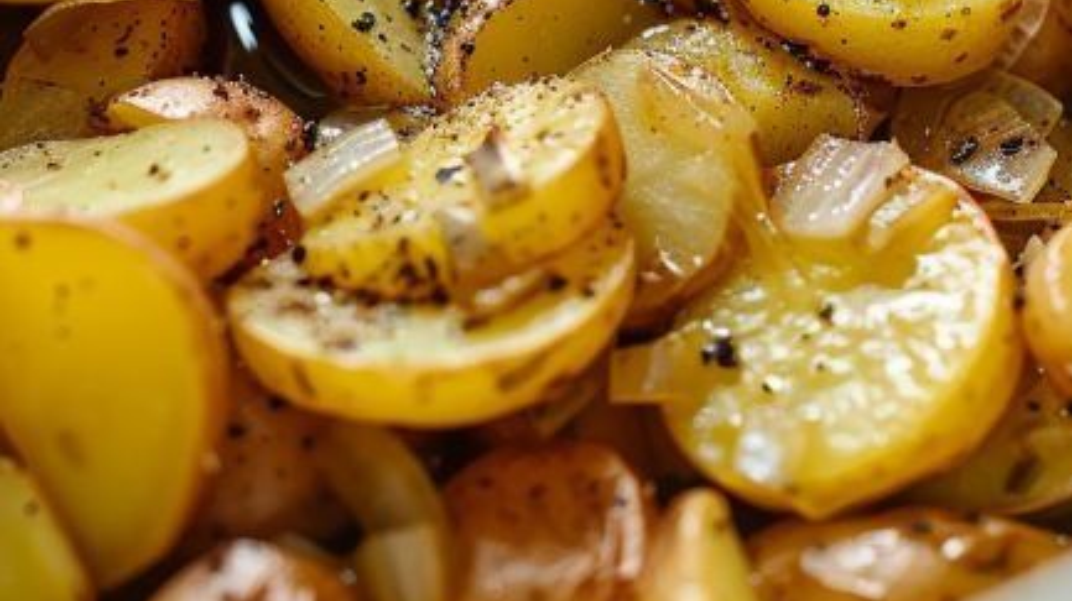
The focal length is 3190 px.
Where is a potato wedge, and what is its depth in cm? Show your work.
Position in the image: (432, 340)
Opposite edges: (243, 354), (620, 320)
Size in the image = sqrt((620 - 243)**2 + (354 - 320)**2) = 379 px
Real size ~ 4.9 cm
Depth = focal length * real size / size in the image = 3190 * 4.9 / 379 = 41.2 cm
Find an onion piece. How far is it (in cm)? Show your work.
Position in the image: (340, 166)
Opposite edges: (290, 201), (392, 129)
Size in the image = sqrt((392 - 290)**2 + (201 - 129)**2) = 125 px
Real size ~ 1.7 cm
Depth = focal length * real size / size in the image = 3190 * 1.7 / 125 = 43.4 cm
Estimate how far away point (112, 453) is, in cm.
41.5
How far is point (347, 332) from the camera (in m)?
0.414
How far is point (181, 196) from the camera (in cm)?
42.3
